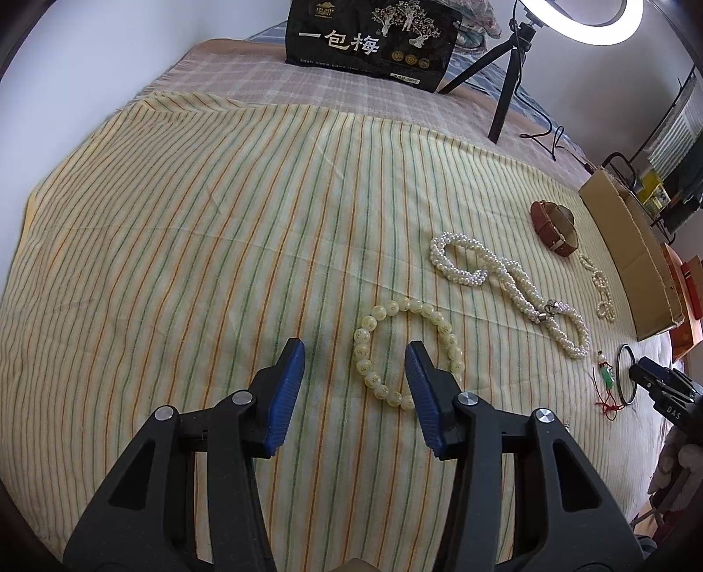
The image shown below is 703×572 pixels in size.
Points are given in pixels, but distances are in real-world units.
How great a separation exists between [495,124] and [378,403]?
1.210ft

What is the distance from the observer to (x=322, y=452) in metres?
0.102

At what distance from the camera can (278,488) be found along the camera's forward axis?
0.295 ft

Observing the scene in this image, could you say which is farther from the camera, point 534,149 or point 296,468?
point 534,149

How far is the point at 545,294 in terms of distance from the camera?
0.177 meters

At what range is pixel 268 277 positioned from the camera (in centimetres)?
13.4

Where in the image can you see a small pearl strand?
[602, 291]

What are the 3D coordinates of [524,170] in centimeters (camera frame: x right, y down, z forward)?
(20.8, -13.1, 26.1)

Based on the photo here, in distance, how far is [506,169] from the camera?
0.828ft

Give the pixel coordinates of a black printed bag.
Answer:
(369, 44)

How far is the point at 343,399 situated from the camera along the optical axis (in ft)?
0.380

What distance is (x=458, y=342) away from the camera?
14.1cm

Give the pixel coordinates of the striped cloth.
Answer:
(176, 264)

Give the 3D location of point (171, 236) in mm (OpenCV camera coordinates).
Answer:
(-104, -24, 129)

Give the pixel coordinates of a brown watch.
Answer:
(554, 227)

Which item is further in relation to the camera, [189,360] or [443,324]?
[443,324]

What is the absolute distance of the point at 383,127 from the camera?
0.748ft

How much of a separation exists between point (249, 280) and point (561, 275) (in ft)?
0.812

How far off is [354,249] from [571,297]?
20.0 centimetres

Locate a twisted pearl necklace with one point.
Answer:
(519, 291)

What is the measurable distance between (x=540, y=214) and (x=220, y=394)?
0.926 feet

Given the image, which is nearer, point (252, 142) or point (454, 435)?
point (454, 435)

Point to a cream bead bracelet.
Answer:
(415, 307)
